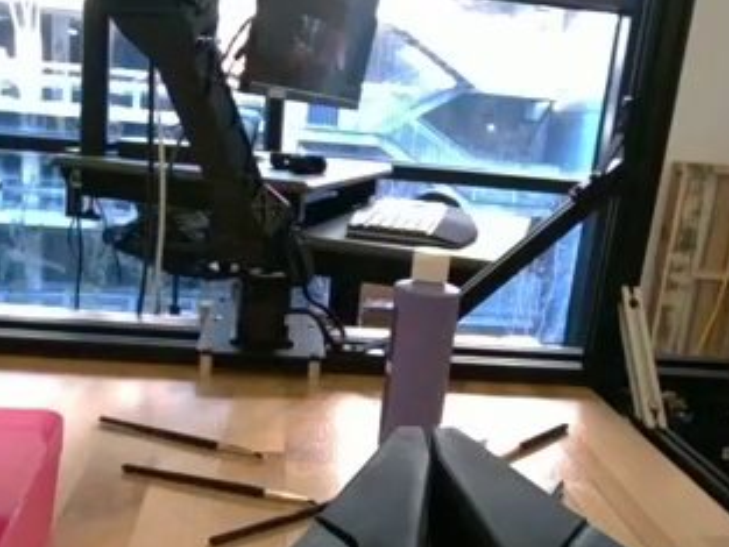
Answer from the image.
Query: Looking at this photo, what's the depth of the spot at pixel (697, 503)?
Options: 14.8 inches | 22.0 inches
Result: 22.0 inches
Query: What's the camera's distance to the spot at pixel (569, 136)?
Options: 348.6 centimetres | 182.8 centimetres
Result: 348.6 centimetres
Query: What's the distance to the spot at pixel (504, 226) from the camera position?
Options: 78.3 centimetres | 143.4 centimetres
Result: 143.4 centimetres
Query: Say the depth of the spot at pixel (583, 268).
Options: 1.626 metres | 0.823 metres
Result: 0.823 metres
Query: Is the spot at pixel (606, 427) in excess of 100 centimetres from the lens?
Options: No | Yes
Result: No
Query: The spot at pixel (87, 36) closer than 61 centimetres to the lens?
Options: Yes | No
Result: No
